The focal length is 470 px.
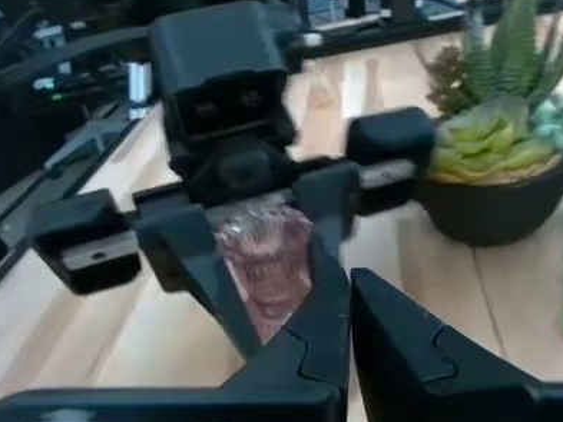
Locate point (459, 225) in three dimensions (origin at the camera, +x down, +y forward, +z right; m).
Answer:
(0.008, 0.266, 0.104)

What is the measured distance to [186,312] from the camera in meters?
0.304

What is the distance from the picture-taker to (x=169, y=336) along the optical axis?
0.289 m

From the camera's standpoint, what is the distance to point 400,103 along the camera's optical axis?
481 millimetres

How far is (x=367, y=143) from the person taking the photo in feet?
0.689

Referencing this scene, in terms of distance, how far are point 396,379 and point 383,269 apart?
0.730ft

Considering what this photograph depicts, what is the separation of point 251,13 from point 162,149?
37.8 cm

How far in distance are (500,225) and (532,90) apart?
77mm

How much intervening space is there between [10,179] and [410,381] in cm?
296.3

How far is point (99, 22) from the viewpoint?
0.222 meters

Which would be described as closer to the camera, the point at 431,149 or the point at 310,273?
the point at 310,273

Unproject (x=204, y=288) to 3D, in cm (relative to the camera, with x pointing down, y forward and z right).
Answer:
(3.0, 18.2, -2.9)

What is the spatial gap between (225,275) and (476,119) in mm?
165

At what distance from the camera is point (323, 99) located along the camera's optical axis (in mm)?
541

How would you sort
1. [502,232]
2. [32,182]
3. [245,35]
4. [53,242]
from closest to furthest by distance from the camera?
[245,35]
[53,242]
[502,232]
[32,182]

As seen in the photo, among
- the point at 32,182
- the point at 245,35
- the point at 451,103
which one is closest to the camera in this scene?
the point at 245,35

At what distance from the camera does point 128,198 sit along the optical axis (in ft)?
1.507

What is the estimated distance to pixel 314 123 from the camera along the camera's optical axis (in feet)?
1.612

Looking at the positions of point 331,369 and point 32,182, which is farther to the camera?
point 32,182

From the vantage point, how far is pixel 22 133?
267.9 cm

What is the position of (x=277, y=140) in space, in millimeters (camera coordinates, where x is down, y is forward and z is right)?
(-32, 213, -2)

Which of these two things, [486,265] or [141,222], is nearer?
[141,222]

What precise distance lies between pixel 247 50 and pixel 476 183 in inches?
5.49
